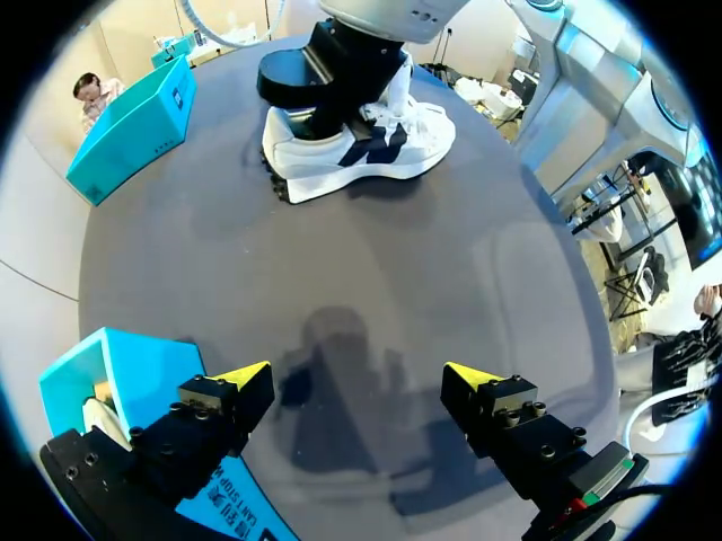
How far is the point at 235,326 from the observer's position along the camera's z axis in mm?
241

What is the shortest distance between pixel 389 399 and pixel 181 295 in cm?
28.4

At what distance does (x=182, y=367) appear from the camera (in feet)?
0.593

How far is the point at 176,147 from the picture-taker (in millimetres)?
329

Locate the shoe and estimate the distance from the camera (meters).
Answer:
(384,152), 0.271 meters

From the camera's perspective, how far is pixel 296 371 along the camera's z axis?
232mm

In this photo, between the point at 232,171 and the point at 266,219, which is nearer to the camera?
the point at 266,219

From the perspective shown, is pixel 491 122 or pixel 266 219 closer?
pixel 266 219

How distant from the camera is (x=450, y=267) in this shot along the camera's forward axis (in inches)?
11.08

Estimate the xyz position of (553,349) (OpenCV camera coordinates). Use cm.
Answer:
(29.0, 11.1, 25.5)

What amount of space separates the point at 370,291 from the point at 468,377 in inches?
7.22

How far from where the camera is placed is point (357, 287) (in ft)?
0.871

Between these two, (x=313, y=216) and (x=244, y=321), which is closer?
(x=244, y=321)

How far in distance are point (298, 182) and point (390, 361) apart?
23.6 cm

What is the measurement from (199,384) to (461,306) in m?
0.272

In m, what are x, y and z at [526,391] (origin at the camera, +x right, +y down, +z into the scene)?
(0.058, 0.040, 0.060)

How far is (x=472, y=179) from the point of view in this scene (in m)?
0.333

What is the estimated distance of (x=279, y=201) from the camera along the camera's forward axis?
0.295m
